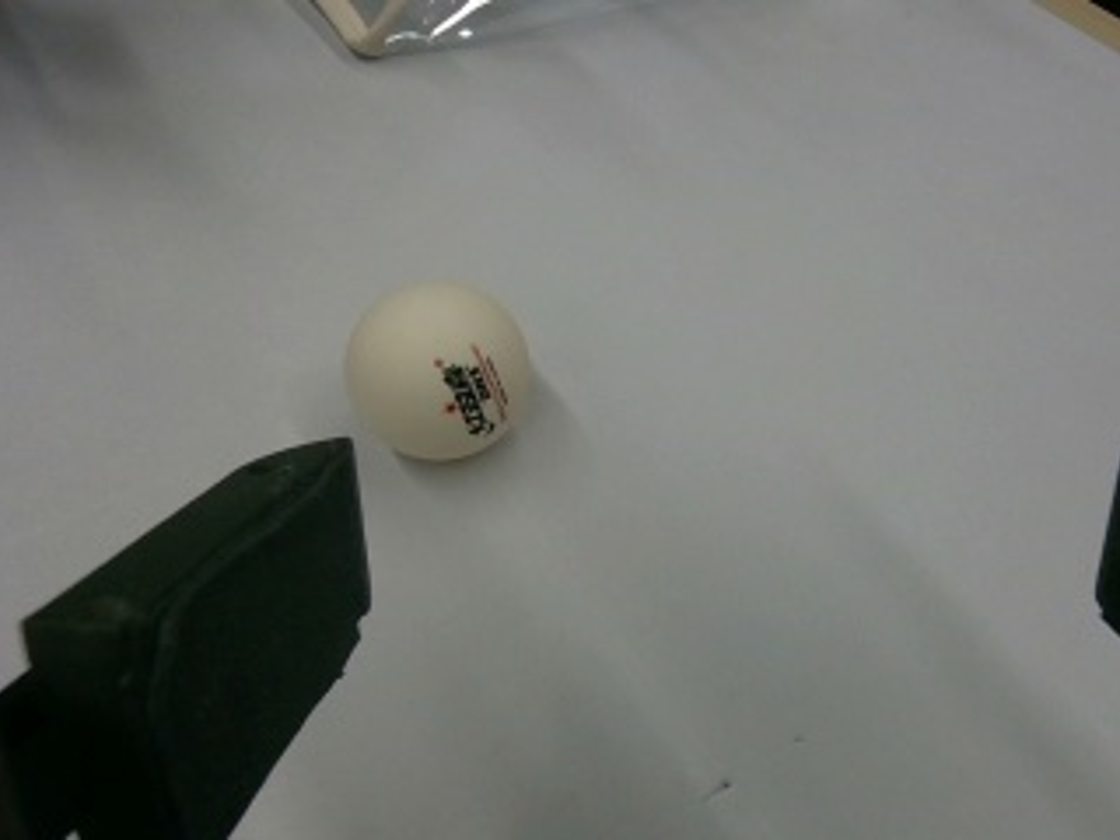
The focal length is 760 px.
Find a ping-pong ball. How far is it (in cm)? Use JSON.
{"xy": [439, 376], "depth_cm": 15.2}
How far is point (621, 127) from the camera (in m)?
0.271
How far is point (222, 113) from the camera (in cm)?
24.2
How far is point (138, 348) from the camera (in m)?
0.184
